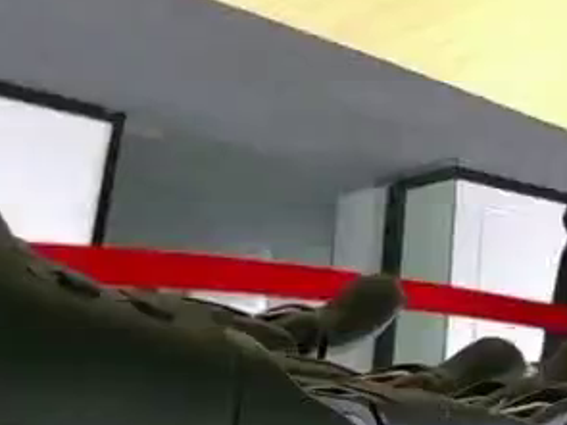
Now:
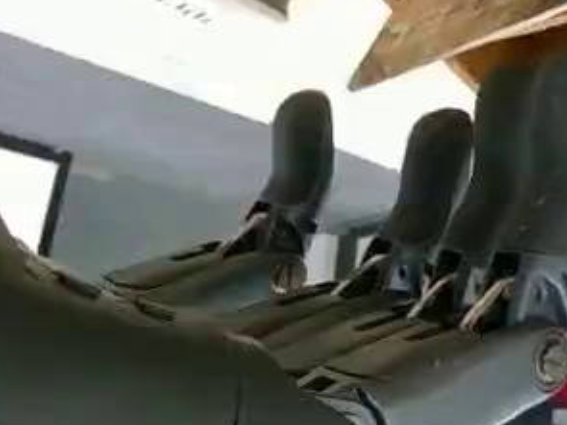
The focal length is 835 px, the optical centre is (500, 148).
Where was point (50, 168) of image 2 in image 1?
[104, 130]
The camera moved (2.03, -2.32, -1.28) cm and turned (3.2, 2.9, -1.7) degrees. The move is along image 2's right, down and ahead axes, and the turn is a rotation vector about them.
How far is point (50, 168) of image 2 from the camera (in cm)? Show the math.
Match in image 1: (104, 130)
Lens distortion: small
Without the rotation = (104, 130) rotated by (-3.2, -2.9, 1.7) degrees = (51, 164)
Shift in y = 164 - 168 = -4 px, too small to triangulate
Estimated depth ≈ 325.2 cm
